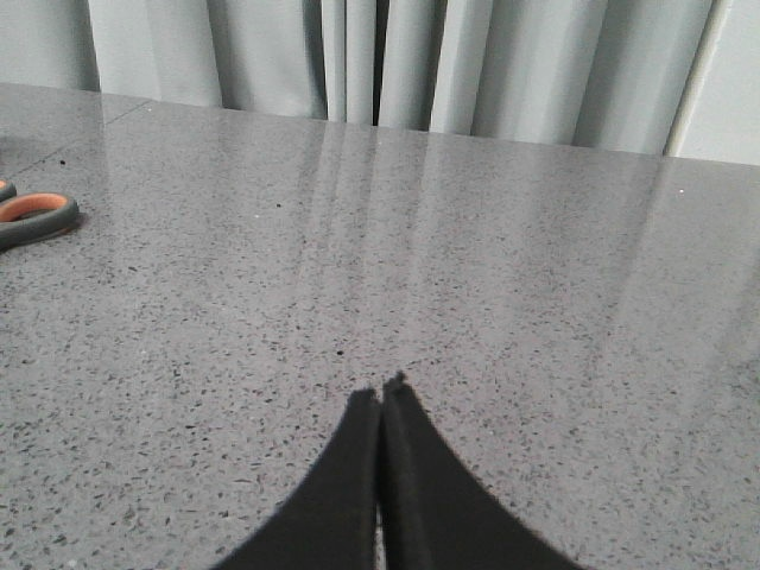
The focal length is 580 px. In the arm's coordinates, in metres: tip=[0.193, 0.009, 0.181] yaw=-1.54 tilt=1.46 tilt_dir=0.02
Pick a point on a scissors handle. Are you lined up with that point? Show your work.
Scissors handle: pixel (36, 219)
Going straight down, the gripper lands: below the image
Error right in the image ≈ -0.186 m
Error up in the image ≈ 0.216 m
Image right, in the arm's axes = (cos(yaw), sin(yaw)) = (cos(-1.54), sin(-1.54)) = (0.031, -1.000)
Image up, in the arm's axes = (-sin(yaw), cos(yaw)) = (1.000, 0.031)
Move = error right × image right + error up × image up = -0.186 × (0.031, -1.000) + 0.216 × (1.000, 0.031) = (0.210, 0.193) m
Goal = tip + move = (0.193, 0.009) + (0.210, 0.193) = (0.403, 0.202) m
Length of the move = √(0.210² + 0.193²) = 0.285 m
Lined up (within 0.02 m)? 0.285 ≥ 0.02, so no
